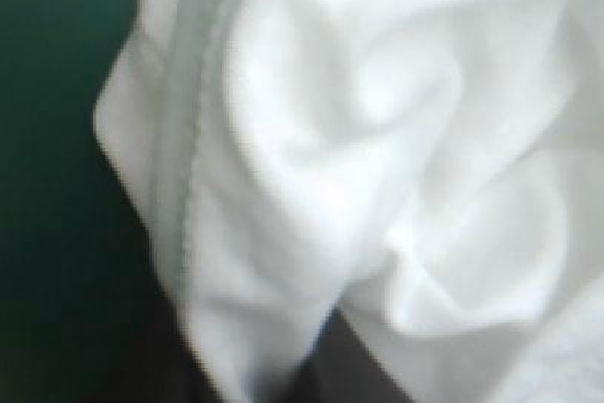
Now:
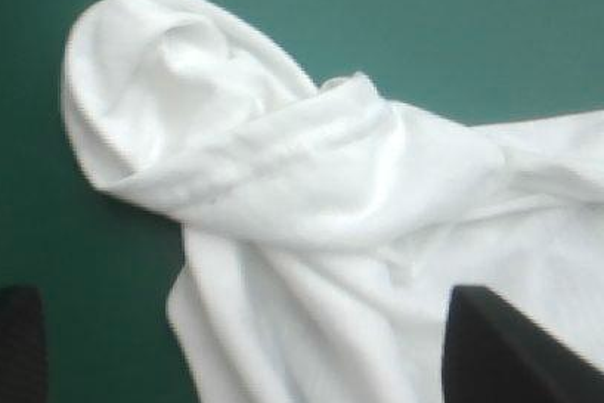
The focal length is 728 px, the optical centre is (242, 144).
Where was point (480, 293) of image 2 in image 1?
on the gripper
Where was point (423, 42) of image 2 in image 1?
out of view
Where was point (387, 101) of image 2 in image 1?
out of view
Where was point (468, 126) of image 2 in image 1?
out of view
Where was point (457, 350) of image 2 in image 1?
on the gripper
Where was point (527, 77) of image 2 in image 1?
out of view
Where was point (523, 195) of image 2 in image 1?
out of view
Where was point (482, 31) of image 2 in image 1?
out of view
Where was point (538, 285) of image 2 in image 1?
out of view
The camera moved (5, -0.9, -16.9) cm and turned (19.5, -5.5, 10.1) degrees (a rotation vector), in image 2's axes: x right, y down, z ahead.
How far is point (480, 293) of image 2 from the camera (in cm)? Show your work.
Same point in image 1: it moves with the camera, so can't triangulate
Depth ≈ 11.3 cm
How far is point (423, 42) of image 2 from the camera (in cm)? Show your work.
Same point in image 1: out of view, so can't triangulate
Depth ≈ 30.0 cm
